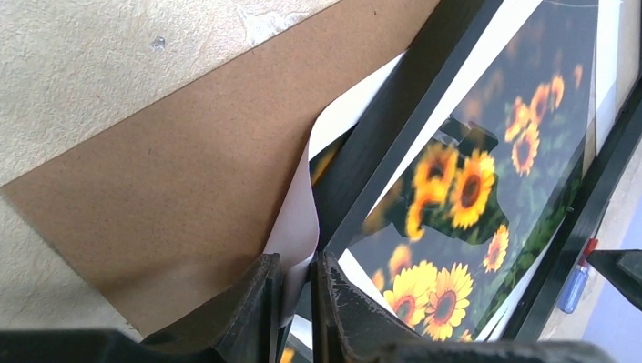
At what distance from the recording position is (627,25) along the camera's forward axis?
383mm

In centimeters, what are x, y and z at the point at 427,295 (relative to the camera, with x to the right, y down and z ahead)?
(7.4, 7.9, 26.8)

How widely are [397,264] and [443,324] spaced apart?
0.319 feet

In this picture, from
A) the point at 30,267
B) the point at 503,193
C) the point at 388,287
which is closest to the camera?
the point at 30,267

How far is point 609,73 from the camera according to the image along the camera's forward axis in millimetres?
386

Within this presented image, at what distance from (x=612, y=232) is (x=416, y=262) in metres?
0.504

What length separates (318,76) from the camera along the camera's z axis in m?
0.164

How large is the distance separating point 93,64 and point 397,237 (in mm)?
173

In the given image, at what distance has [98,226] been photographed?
4.87 inches

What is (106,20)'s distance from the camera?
0.112 m

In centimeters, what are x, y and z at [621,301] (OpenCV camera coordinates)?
(52.7, 21.1, 67.7)

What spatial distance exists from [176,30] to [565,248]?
42.0 cm

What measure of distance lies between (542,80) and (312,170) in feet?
0.719

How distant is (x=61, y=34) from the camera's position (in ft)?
0.347

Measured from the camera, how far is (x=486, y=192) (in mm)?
283

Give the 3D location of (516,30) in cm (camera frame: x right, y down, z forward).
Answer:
(12.5, -9.6, 25.1)

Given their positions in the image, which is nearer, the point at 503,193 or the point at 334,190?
the point at 334,190

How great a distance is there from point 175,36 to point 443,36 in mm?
121

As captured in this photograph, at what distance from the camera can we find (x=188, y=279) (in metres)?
0.149

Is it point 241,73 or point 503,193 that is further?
point 503,193

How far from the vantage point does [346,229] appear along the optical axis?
6.56 inches

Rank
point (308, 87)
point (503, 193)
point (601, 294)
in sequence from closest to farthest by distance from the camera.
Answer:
point (308, 87) < point (503, 193) < point (601, 294)

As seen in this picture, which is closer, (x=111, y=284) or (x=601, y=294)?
(x=111, y=284)
